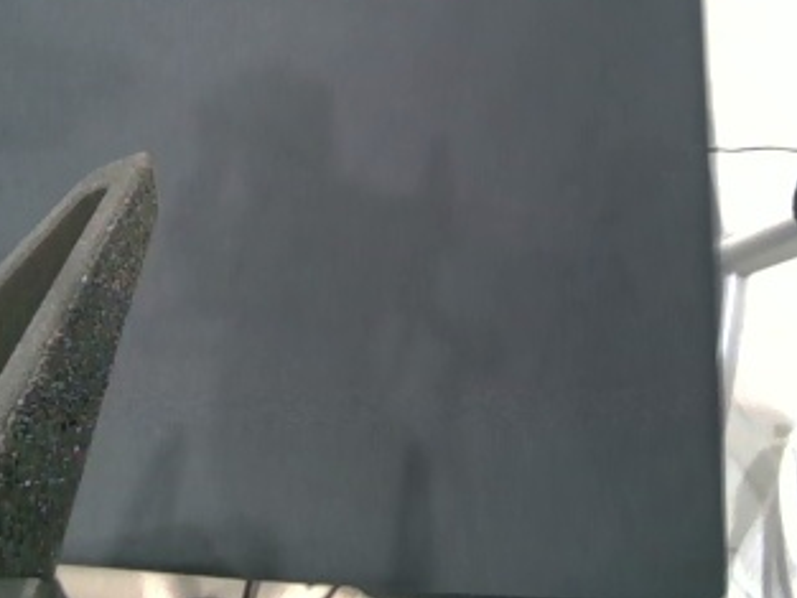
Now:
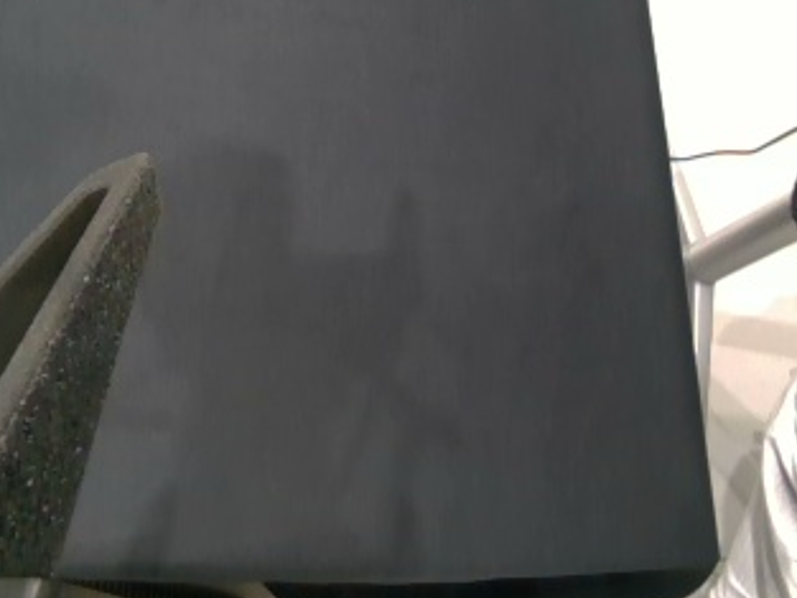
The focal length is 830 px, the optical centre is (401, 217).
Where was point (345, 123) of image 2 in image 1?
[376, 116]
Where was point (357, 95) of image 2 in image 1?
[392, 86]
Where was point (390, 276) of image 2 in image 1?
[412, 281]
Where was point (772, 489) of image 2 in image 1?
[789, 495]
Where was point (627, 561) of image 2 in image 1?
[631, 592]
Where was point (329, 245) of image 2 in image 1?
[351, 245]
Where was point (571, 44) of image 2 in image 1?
[623, 43]
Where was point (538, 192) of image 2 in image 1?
[573, 200]
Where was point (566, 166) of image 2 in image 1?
[605, 175]
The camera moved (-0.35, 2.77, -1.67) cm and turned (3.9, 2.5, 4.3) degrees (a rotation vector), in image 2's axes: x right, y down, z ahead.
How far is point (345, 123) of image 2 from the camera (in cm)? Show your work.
In image 1: (376, 116)
Lens distortion: small
Corrected for the turn = (376, 116) rotated by (-3.9, -2.5, -4.3) degrees = (335, 176)
Shift in y = 176 - 123 = 53 px
Pixels from centre = 176 - 217 = -41 px
Depth = (focal length · move down - pixels from centre · move ahead) / shift = (830 · 2.77 - (-41) · (-1.67)) / 53 = (2299.1 - 68.47) / 53 = 2230.63 / 53 = 42.1 cm
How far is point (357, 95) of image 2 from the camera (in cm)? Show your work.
In image 1: (392, 86)
Lens distortion: small
Corrected for the turn = (392, 86) rotated by (-3.9, -2.5, -4.3) degrees = (348, 146)
Shift in y = 146 - 95 = 51 px
Pixels from centre = 146 - 217 = -71 px
Depth = (focal length · move down - pixels from centre · move ahead) / shift = (830 · 2.77 - (-71) · (-1.67)) / 51 = (2299.1 - 118.57) / 51 = 2180.53 / 51 = 42.8 cm
